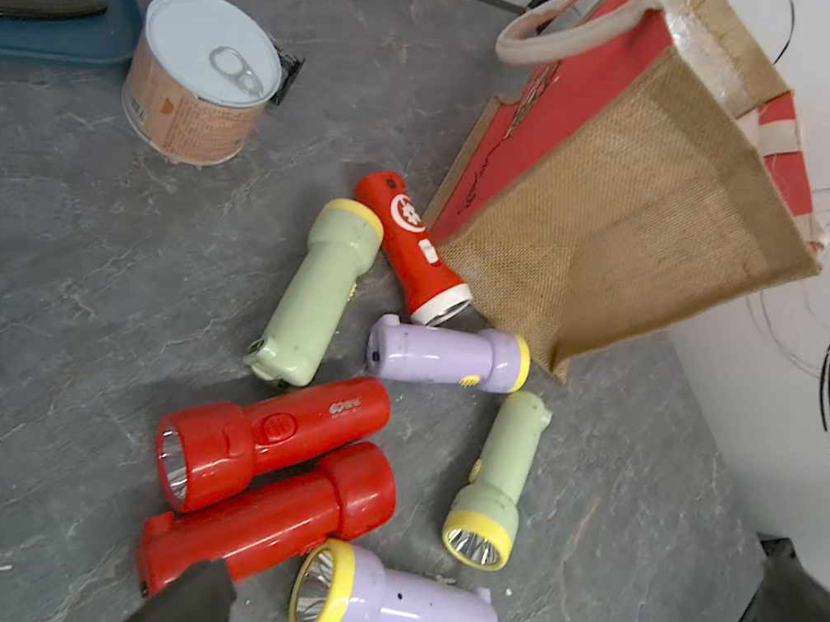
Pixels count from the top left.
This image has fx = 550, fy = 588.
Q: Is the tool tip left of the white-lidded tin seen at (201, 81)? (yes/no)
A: No.
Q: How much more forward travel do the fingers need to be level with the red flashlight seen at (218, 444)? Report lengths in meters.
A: Around 0.136 meters to go.
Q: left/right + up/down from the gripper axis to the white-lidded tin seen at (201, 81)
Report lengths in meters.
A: The in-plane displacement from the gripper axis to the white-lidded tin seen at (201, 81) amounts to 0.166 meters to the left and 0.035 meters up.
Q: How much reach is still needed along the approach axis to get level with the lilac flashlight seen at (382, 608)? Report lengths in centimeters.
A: 11.9 centimeters forward.
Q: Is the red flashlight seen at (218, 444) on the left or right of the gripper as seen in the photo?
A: Left, judging by the image.
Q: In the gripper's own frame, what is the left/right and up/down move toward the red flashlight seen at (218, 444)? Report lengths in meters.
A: The sideways and vertical offset from the gripper's axis to the red flashlight seen at (218, 444) is 0.131 meters to the left and 0.100 meters down.
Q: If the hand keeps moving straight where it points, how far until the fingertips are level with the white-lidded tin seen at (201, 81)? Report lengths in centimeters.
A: 26.1 centimeters along the approach axis.
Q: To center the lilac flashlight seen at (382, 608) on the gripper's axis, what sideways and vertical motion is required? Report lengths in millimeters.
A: The gripper should go 58 millimeters to the left and 189 millimeters down.
